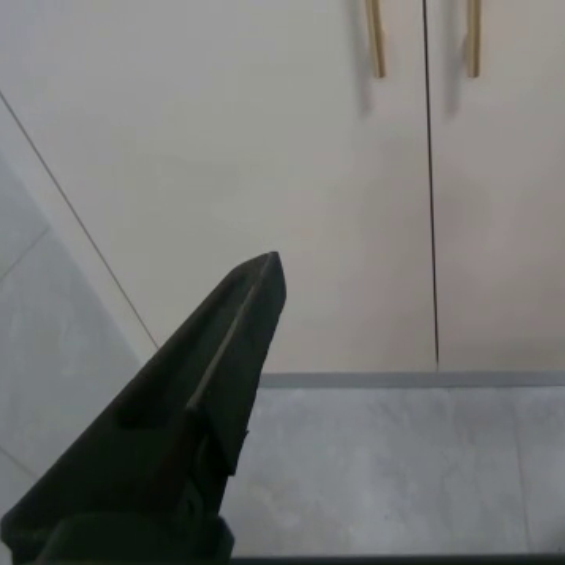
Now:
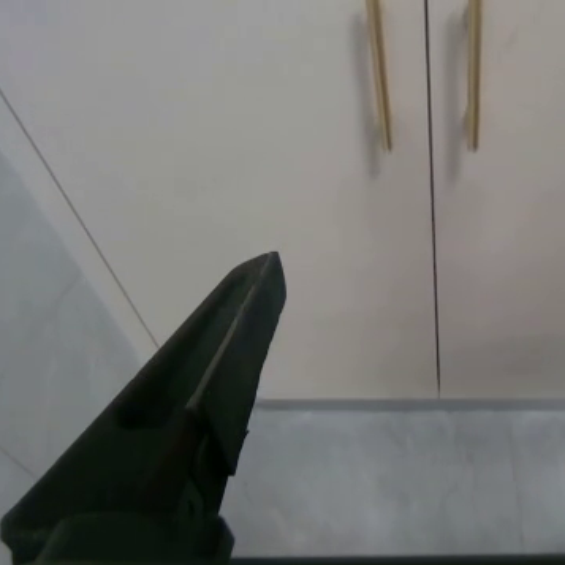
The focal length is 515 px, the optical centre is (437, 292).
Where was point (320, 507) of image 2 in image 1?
[312, 488]
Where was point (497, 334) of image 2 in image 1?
[500, 299]
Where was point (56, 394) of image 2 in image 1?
[19, 357]
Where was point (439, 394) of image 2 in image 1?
[437, 368]
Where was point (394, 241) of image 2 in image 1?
[389, 190]
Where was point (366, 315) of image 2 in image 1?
[359, 277]
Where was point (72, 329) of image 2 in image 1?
[38, 288]
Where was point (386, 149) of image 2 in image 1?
[379, 79]
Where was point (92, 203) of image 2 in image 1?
[57, 145]
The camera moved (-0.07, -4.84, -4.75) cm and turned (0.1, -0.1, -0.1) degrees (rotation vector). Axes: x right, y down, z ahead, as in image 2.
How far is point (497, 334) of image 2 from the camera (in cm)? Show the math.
In image 1: (500, 299)
Lens distortion: small
With the camera's turn undone = (500, 299) rotated by (-0.1, 0.1, 0.1) degrees = (501, 300)
Shift in y = 300 - 334 = -34 px
Pixels from centre = 300 - 292 = 8 px
Depth = (focal length * move down - pixels from centre * move ahead) / shift = (515 * (-4.84) - 8 * (-4.75)) / (-34) = (-2492.6 - (-38)) / (-34) = -2454.6 / (-34) = 72.2 cm
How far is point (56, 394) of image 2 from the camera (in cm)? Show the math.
In image 1: (19, 357)
Lens distortion: too large to triangulate
Depth by eye ≈ 56.7 cm
